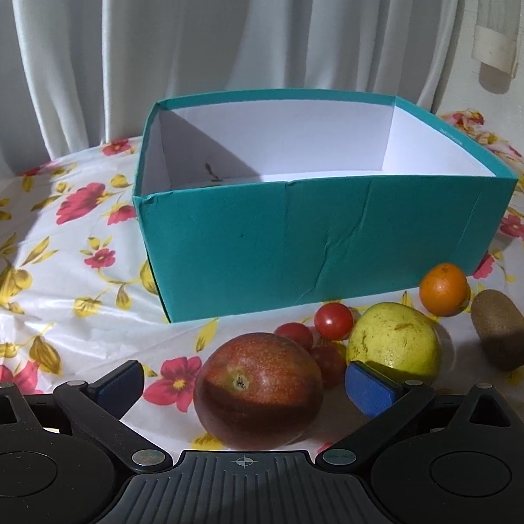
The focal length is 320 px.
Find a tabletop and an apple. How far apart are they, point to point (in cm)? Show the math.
Tabletop: at (39, 302), depth ≈ 24.6 cm
Apple: at (257, 391), depth ≈ 14.1 cm
Gap in the image plane ≈ 19.0 cm
Depth gap = 24.6 − 14.1 = 10.5 cm
Straight-line distance = √(gap in the image plane² + depth gap²) = √(19.0² + 10.5²) = 21.7 cm
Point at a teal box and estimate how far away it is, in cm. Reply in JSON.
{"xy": [311, 242], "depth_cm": 18.6}
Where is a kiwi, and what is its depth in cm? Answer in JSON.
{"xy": [502, 330], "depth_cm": 17.6}
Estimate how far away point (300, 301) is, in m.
0.227
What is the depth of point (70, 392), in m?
0.086
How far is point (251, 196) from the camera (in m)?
0.156
